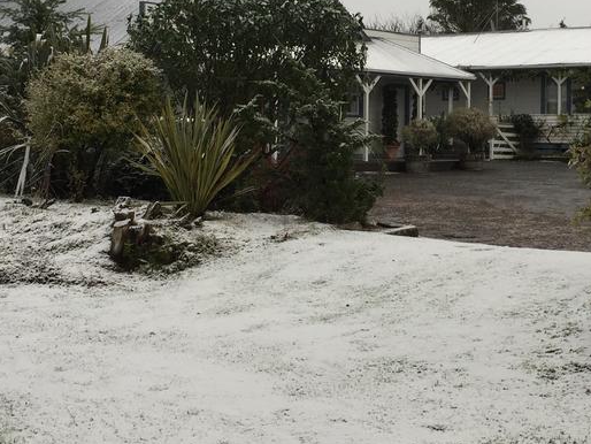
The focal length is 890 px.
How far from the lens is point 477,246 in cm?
854

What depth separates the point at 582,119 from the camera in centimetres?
612

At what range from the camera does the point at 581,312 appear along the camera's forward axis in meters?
6.12

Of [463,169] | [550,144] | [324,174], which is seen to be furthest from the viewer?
[550,144]

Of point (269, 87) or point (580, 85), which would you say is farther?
point (269, 87)

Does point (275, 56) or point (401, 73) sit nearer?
point (275, 56)

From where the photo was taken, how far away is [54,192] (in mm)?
11793

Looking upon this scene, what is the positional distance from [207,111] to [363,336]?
6387 mm

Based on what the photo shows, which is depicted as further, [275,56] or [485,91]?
[485,91]

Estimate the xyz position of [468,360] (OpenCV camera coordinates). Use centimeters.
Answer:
(106, 85, 548)

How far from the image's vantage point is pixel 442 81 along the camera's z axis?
1143 inches

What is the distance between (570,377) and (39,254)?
5829 mm

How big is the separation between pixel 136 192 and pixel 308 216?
2380mm

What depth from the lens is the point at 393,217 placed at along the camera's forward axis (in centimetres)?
1312

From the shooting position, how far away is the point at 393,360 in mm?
5637

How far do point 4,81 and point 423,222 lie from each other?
6.36m

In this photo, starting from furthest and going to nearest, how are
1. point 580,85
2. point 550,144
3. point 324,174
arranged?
point 550,144, point 324,174, point 580,85

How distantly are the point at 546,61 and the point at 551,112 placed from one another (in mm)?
1886

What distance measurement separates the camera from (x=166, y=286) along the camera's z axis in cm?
822

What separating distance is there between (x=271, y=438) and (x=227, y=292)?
11.5ft

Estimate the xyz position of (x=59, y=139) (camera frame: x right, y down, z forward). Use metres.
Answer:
(-2.82, -1.02, 11.31)

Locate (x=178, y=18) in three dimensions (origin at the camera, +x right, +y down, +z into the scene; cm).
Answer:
(-156, -274, 1219)

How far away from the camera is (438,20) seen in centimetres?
5685
